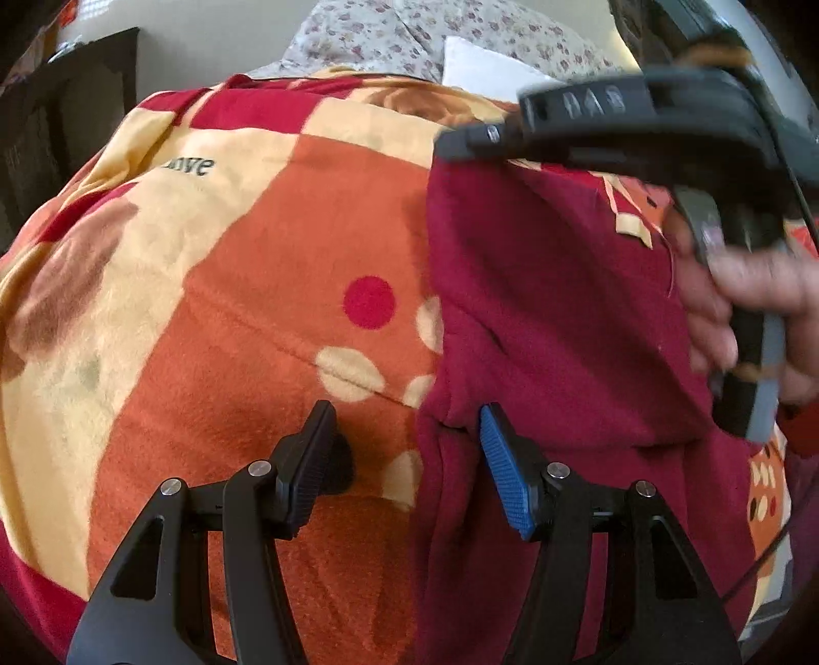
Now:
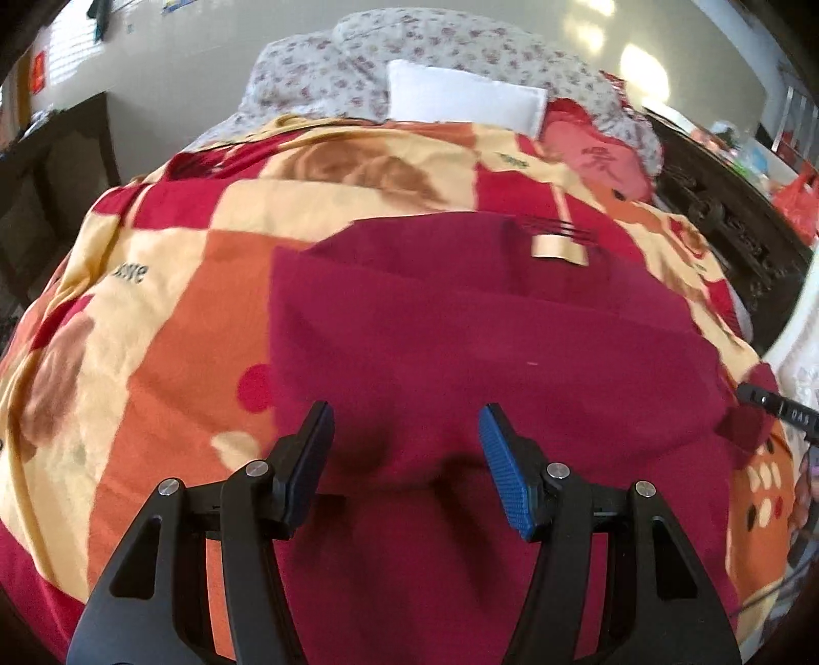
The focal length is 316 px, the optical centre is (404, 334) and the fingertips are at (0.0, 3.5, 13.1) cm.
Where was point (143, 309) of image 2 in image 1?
[209, 200]
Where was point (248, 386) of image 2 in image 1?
[359, 299]
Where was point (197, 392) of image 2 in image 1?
[285, 298]
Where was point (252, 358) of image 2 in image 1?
[363, 269]
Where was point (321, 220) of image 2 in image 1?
[430, 150]
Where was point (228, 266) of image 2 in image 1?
[324, 174]
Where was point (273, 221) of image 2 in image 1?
[378, 139]
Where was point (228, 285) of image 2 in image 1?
[324, 191]
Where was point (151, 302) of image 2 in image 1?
[220, 195]
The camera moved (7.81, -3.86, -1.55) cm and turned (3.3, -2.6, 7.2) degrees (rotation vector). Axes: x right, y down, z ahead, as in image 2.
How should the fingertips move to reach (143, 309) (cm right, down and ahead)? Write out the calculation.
Match in image 1: (209, 200)
Lens distortion: too large to triangulate
Estimated depth: about 18.1 cm
Right of the camera: about -20.2 cm
Down from the camera: about -1.9 cm
Offset = (right, down, depth) - fingertips = (-20.2, -1.9, 18.1) - (0.0, 3.5, 13.1) = (-20.2, -5.4, 5.0) cm
Between the fingers? no
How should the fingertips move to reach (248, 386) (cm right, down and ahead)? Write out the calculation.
Match in image 1: (359, 299)
Lens distortion: too large to triangulate
Estimated depth: about 17.6 cm
Right of the camera: about -9.7 cm
Down from the camera: about 3.3 cm
Offset = (right, down, depth) - fingertips = (-9.7, 3.3, 17.6) - (0.0, 3.5, 13.1) = (-9.7, -0.2, 4.5) cm
Between the fingers? no
